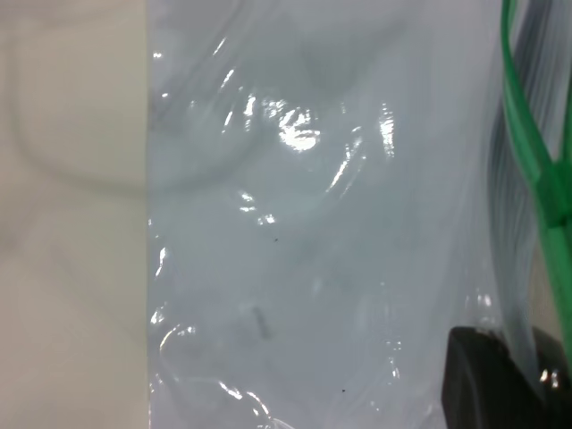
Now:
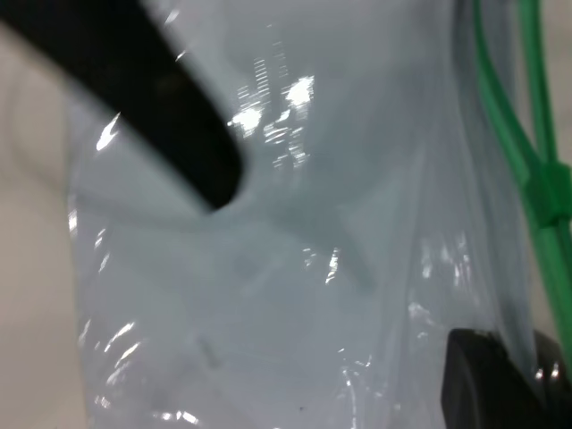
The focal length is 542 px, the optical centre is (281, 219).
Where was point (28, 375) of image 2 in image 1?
[77, 372]
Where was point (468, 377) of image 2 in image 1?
on the gripper
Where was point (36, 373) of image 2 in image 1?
[83, 369]
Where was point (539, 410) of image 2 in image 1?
on the gripper
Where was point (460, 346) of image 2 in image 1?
on the gripper
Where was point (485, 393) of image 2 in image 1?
on the gripper
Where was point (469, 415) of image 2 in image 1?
on the gripper
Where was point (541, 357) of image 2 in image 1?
on the gripper
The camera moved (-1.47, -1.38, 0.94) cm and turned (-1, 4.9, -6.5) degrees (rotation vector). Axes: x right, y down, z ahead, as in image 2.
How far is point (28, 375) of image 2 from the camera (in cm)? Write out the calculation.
Match in image 1: (77, 372)
Lens distortion: small
With the camera's turn undone = (77, 372) rotated by (1, -4.9, 6.5) degrees = (7, 340)
Parallax in y = 340 - 375 = -35 px
Pixels from centre = 340 - 219 = 121 px
Depth = (focal length · move down - pixels from centre · move ahead) / parallax = (542 · (-1.38) - 121 · 0.94) / (-35) = (-747.96 - 113.74) / (-35) = -861.7 / (-35) = 24.6 cm
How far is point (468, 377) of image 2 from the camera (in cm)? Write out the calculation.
Match in image 1: it moves with the camera, so can't triangulate
Depth ≈ 10.2 cm
